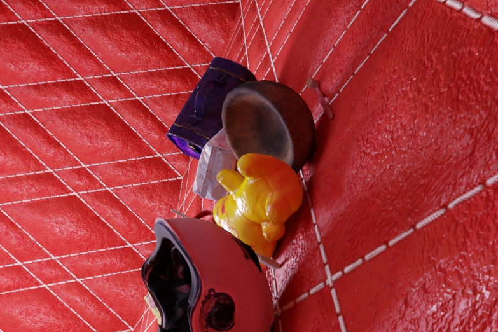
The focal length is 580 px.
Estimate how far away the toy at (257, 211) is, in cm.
88.3
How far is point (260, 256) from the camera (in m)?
0.859
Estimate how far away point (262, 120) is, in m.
0.866
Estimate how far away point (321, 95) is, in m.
0.915
